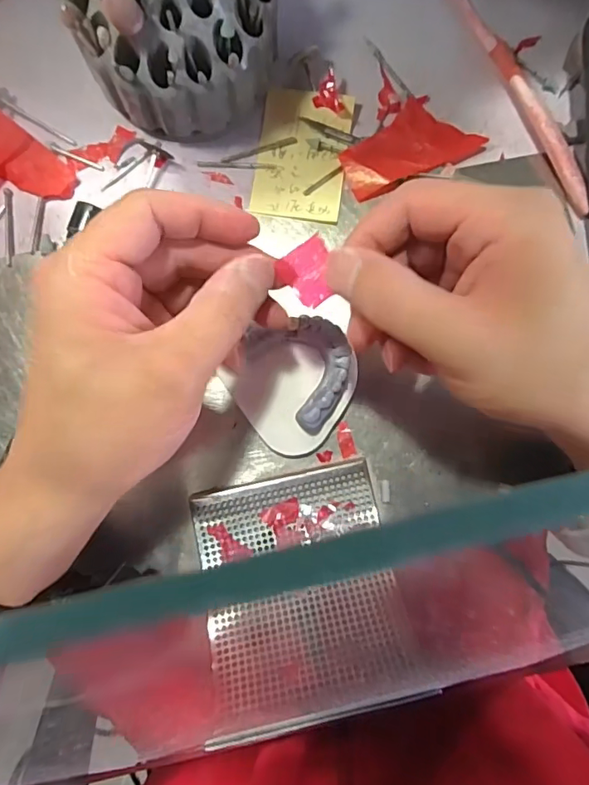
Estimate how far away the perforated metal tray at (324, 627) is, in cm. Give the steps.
Endpoints: (259, 481), (323, 723)
True span: about 12.6 cm
Span in pixels = sqrt((323 - 259)^2 + (723 - 481)^2) = 250 px
Focal length: about 500 px
Distance = focal length * true span / span in pixels = 500 * 12.6 / 250 = 25.2 cm
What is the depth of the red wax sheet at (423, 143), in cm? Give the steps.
Endpoints: (351, 192), (486, 137)
True span: about 8.4 cm
Span in pixels = sqrt((486 - 351)^2 + (192 - 137)^2) = 146 px
Distance = focal length * true span / span in pixels = 500 * 8.4 / 146 = 28.8 cm
